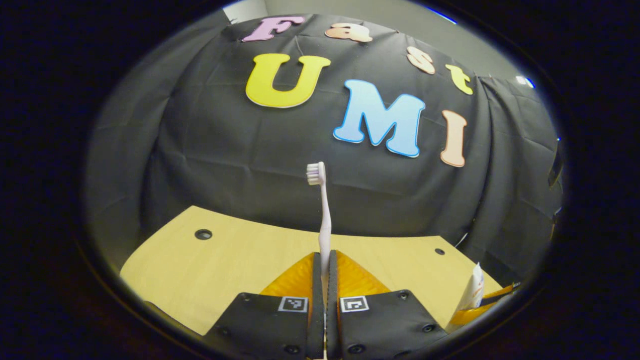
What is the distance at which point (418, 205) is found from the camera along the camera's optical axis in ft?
2.123

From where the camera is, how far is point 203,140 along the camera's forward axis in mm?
524

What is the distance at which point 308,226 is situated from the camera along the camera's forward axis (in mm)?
658

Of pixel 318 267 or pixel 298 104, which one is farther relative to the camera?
pixel 298 104

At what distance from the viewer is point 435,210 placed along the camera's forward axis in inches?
23.96

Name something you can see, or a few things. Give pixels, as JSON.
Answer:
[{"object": "toothbrush", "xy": [324, 209]}]

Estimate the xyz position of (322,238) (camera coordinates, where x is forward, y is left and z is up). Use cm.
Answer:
(13.1, -0.2, -5.7)

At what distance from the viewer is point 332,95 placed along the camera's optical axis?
541 mm

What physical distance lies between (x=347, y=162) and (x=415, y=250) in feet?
1.680

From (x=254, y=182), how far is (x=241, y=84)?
18.33 inches

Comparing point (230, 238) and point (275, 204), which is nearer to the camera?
point (230, 238)

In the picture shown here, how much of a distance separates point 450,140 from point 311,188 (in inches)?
27.70

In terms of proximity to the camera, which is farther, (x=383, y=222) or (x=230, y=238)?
(x=383, y=222)

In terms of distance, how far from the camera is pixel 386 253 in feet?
1.655

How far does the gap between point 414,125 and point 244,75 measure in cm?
76.1

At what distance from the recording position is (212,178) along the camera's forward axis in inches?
22.24

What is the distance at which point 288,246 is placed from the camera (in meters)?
0.479

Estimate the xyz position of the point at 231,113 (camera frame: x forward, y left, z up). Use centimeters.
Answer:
(51.8, 34.8, 29.9)
